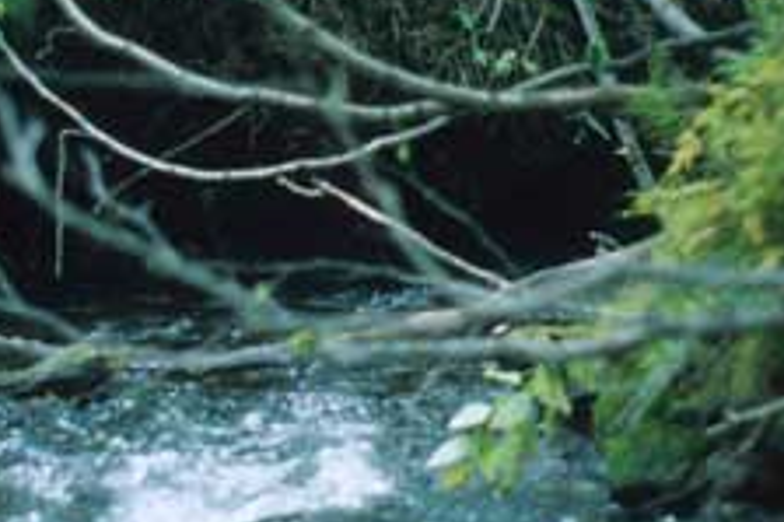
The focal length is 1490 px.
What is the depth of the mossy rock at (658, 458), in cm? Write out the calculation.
Edges: (603, 468), (706, 440)
Actual span ≈ 32.8 cm
Apparent span = sqrt((706 - 603)^2 + (468 - 440)^2) = 107 px
Distance = focal length * actual span / apparent span = 1490 * 32.8 / 107 = 456.7 cm
